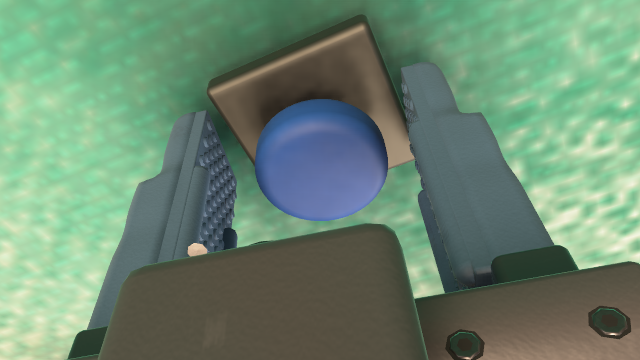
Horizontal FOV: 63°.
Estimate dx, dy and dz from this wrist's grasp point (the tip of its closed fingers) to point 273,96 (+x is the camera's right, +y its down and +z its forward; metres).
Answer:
(-0.011, -0.008, -0.007)

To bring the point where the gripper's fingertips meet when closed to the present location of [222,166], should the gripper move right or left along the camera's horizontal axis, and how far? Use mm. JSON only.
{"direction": "left", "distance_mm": 26}

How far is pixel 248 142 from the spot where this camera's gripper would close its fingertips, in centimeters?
2.0

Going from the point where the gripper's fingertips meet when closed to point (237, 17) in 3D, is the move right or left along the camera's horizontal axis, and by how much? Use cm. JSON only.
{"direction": "left", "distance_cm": 2.1}

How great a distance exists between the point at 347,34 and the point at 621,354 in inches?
4.03

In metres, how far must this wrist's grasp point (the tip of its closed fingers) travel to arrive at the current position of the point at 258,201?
0.05

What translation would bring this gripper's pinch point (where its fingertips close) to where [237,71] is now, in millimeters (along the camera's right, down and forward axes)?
(-21, -15, -8)

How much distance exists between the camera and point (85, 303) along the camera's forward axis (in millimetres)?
227

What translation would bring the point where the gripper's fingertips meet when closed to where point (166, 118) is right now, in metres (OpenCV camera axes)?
(-0.048, -0.004, 0.013)

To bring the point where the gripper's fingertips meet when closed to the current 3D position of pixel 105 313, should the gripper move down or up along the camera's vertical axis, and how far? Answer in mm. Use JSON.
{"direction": "down", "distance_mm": 40}

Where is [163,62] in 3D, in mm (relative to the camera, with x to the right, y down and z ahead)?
(-47, -35, 158)

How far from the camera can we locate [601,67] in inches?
6.48

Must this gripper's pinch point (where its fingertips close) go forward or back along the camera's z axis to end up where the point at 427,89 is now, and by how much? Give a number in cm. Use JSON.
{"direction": "back", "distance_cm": 2.5}

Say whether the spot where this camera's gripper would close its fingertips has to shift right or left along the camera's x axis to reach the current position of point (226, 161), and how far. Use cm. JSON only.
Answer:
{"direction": "left", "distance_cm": 2.6}

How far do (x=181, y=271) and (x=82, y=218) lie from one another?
158mm

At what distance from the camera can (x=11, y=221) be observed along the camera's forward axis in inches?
7.71

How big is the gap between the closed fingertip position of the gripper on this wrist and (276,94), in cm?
1.5

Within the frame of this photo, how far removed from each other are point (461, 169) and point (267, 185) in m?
0.06

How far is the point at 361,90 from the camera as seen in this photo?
0.15 metres

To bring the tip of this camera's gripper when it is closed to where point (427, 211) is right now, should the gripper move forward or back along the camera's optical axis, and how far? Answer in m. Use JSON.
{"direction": "back", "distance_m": 0.025}
